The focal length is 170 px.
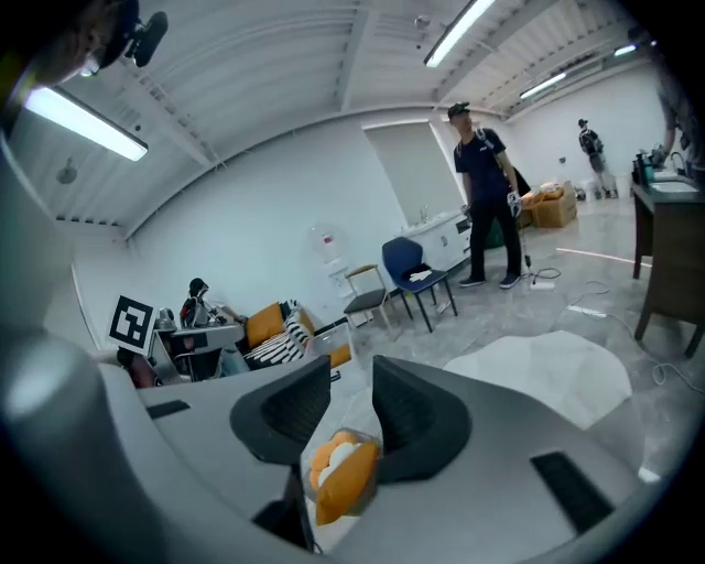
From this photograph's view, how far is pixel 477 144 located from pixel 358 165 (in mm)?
1464

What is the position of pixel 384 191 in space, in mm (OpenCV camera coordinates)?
(424, -1167, 2117)

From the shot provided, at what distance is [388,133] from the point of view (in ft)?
6.91

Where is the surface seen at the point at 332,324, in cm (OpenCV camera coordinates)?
(-28.9, 63.6, 215.3)

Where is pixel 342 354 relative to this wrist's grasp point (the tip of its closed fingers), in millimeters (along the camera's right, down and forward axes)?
(-96, 624, 1266)

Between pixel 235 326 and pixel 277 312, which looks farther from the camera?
pixel 277 312

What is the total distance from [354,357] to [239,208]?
2.11 metres

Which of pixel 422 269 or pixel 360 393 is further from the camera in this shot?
pixel 422 269

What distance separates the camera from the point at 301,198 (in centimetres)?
188.7

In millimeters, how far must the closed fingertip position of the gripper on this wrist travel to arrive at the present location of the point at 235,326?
185

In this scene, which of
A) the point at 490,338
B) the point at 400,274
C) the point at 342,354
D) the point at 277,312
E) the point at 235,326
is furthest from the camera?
the point at 277,312

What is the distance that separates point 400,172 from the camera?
2199 millimetres

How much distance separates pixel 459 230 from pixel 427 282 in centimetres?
119.3

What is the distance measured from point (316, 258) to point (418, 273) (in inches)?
46.58

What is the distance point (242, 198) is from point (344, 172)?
133.1cm

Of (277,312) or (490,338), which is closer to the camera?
(490,338)

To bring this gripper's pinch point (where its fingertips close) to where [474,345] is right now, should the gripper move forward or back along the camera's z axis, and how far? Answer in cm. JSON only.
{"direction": "forward", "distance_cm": 85.6}

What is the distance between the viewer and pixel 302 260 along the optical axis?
1974 mm

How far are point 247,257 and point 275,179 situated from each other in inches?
40.78

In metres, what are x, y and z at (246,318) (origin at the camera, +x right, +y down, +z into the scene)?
(-1.356, 0.535, 1.858)

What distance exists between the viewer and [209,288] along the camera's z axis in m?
1.77

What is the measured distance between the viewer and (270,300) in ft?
6.41

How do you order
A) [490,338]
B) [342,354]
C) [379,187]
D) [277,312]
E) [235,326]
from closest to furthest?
[235,326] < [490,338] < [342,354] < [277,312] < [379,187]

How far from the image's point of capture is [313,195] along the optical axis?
1.91 m

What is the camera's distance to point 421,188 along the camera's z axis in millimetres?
2307

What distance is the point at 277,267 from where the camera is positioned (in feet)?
6.32

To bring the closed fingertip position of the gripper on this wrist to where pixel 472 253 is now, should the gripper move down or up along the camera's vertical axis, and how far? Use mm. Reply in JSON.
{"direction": "up", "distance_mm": 289}
